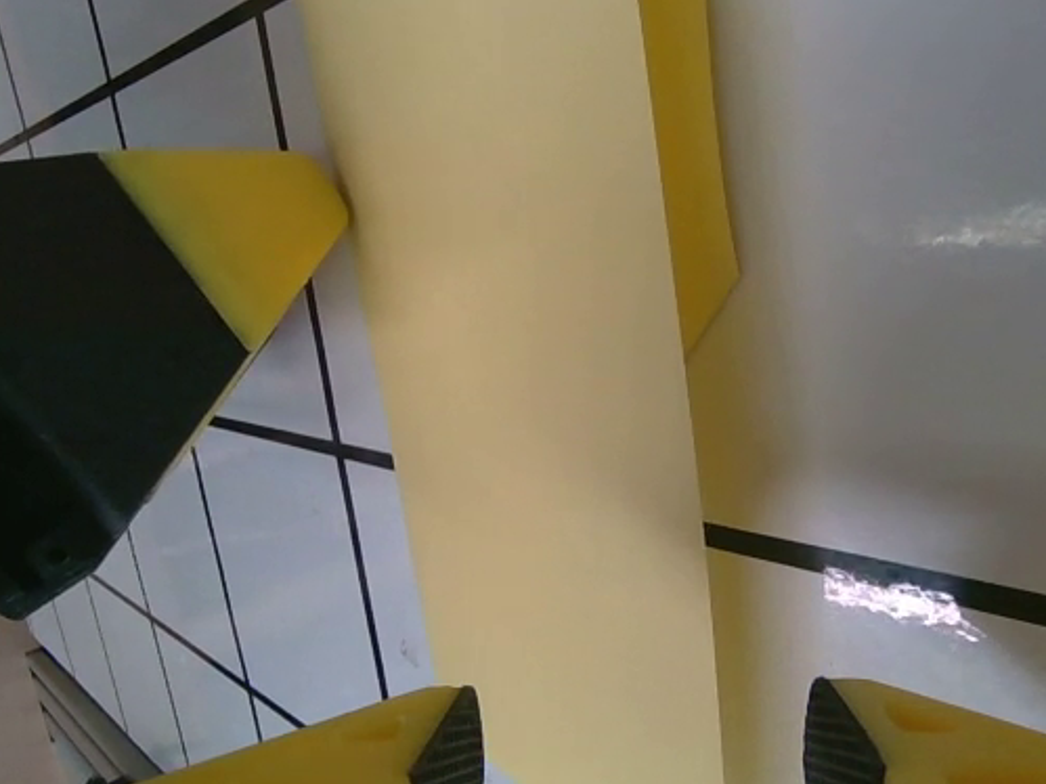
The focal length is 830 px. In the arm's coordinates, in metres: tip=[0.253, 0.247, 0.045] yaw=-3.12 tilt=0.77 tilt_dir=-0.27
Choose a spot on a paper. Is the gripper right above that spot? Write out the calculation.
Paper: pixel (525, 434)
Going straight down, the gripper lands at: (808, 614)
Offset right in the image ≈ -0.056 m
Offset up in the image ≈ 0.017 m
Image right, in the arm's axes = (cos(yaw), sin(yaw)) = (cos(-3.12), sin(-3.12)) = (-1.000, -0.022)
Image up, in the arm's axes = (-sin(yaw), cos(yaw)) = (0.022, -1.000)
Move = offset right * image right + offset up * image up = -0.056 * (-1.000, -0.022) + 0.017 * (0.022, -1.000) = (0.056, -0.016) m
New position = tip + move = (0.253, 0.247) + (0.056, -0.016) = (0.309, 0.231) m
Distance to move = sqrt(0.056^2 + (-0.016)^2) = 0.058 m
Lined up (within 0.02 m)? 0.058 >= 0.02, so no
